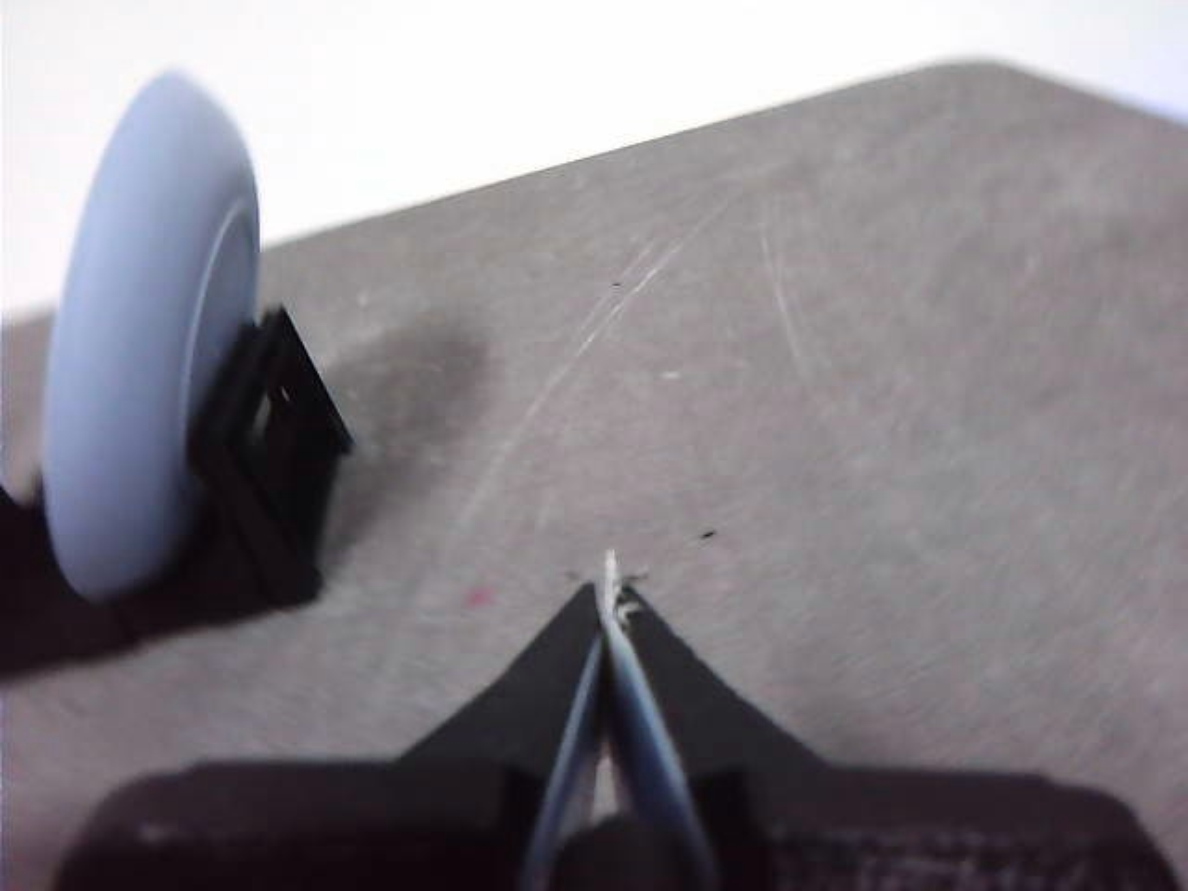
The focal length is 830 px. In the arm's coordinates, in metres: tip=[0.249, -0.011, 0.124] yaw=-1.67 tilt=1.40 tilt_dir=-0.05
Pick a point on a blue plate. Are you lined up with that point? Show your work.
Blue plate: at (140, 333)
Spot straight below the gripper: below the image
Error right in the image: about -0.135 m
Error up in the image: about 0.128 m
Image right, in the arm's axes = (cos(yaw), sin(yaw)) = (cos(-1.67), sin(-1.67)) = (-0.099, -0.995)
Image up, in the arm's axes = (-sin(yaw), cos(yaw)) = (0.995, -0.099)
Move = error right * image right + error up * image up = -0.135 * (-0.099, -0.995) + 0.128 * (0.995, -0.099) = (0.141, 0.122) m
Goal = tip + move = (0.249, -0.011) + (0.141, 0.122) = (0.390, 0.111) m
Length of the move = sqrt(0.141^2 + 0.122^2) = 0.186 m
Lined up (within 0.02 m)? 0.186 >= 0.02, so no
